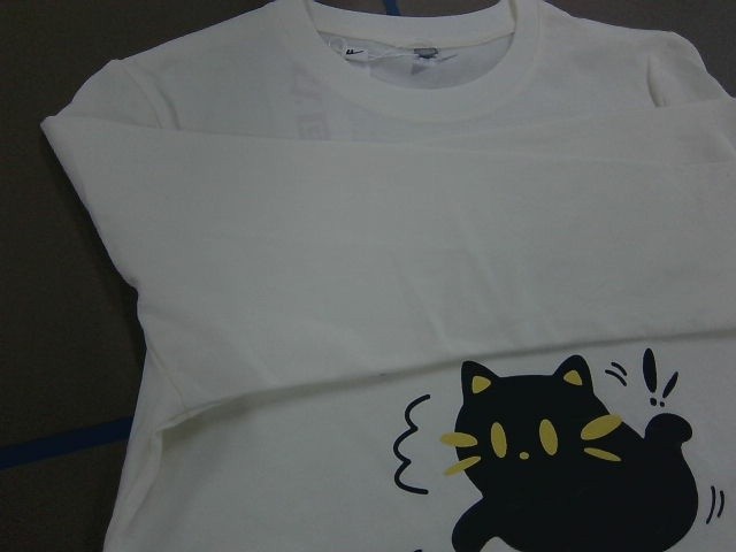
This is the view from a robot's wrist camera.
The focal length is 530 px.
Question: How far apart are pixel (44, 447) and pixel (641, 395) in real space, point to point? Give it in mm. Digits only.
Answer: 328

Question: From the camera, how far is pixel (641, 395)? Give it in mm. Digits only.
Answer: 325

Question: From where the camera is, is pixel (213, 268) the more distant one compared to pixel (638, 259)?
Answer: no

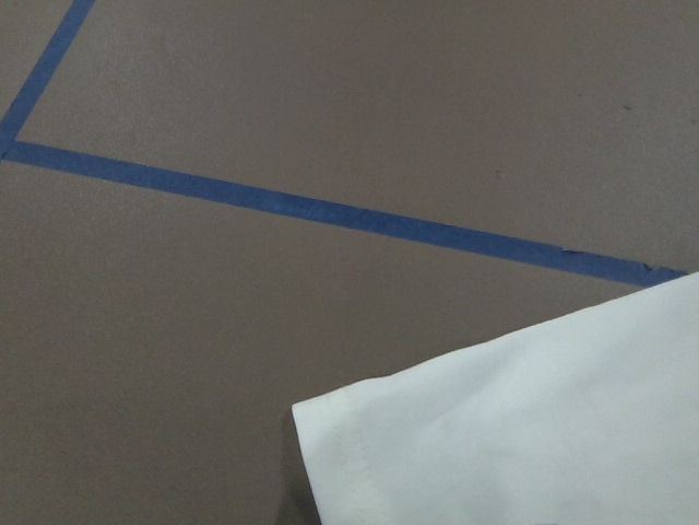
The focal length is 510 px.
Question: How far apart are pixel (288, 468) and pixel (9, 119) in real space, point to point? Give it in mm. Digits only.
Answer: 188

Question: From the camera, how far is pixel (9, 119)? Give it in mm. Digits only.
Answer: 217

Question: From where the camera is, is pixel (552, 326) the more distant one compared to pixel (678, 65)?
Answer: no

